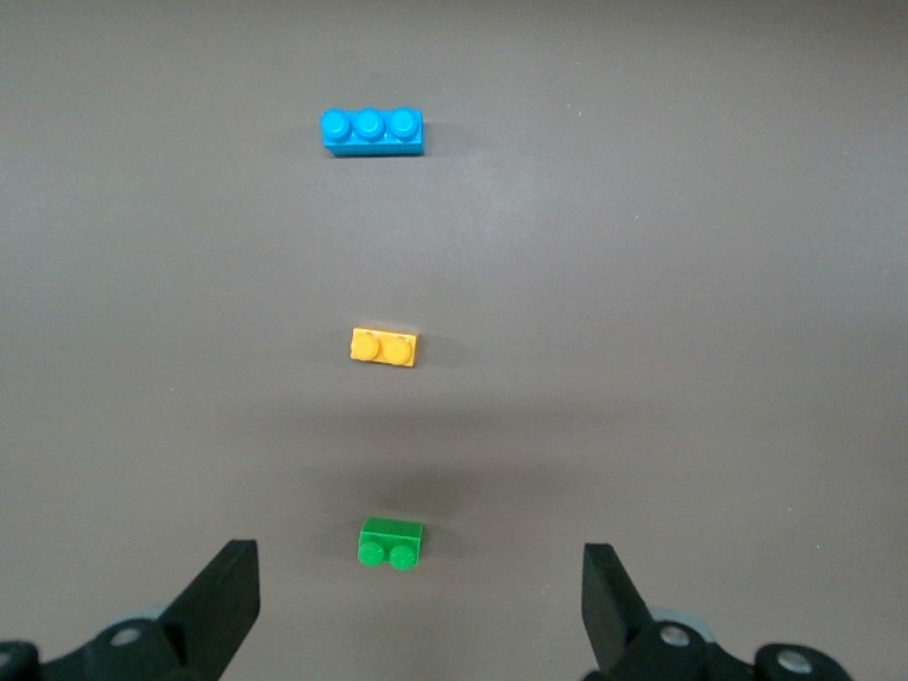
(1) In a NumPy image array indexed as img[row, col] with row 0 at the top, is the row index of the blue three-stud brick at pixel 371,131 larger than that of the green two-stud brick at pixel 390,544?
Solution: no
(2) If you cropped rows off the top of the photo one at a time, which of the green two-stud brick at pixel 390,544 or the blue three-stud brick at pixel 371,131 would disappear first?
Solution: the blue three-stud brick
